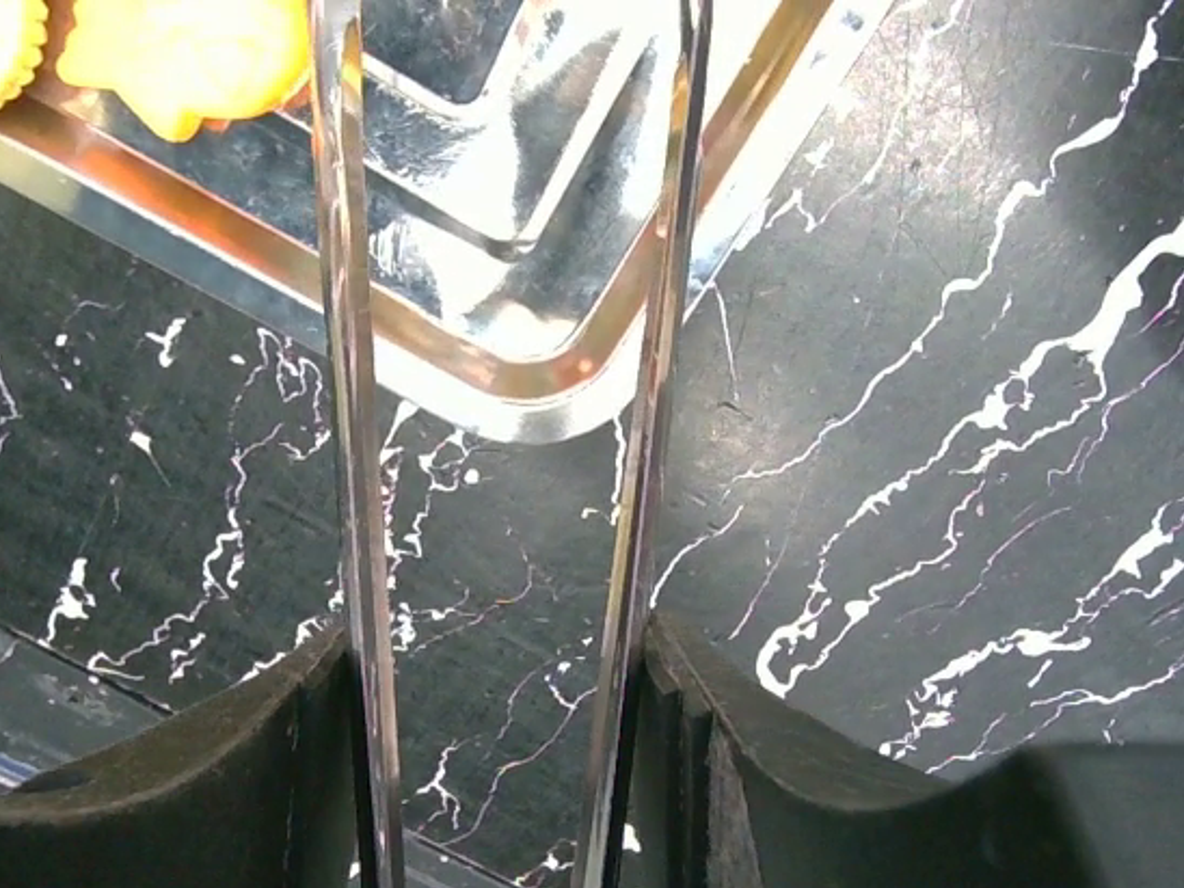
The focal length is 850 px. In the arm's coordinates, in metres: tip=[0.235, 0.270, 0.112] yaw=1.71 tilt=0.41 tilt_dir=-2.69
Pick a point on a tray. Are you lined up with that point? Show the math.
Tray: at (513, 109)
Spot straight below the gripper: (555, 436)
Gap right in the image ≈ -0.012 m
Gap up in the image ≈ 0.078 m
Image right, in the arm's axes = (cos(yaw), sin(yaw)) = (cos(1.71), sin(1.71)) = (-0.139, 0.990)
Image up, in the arm's axes = (-sin(yaw), cos(yaw)) = (-0.990, -0.139)
Move = gap right * image right + gap up * image up = -0.012 * (-0.139, 0.990) + 0.078 * (-0.990, -0.139) = (-0.076, -0.023) m
Goal = tip + move = (0.235, 0.270) + (-0.076, -0.023) = (0.159, 0.247) m
Distance to move = sqrt((-0.076)^2 + (-0.023)^2) = 0.079 m
Lined up (within 0.02 m)? 0.079 >= 0.02, so no
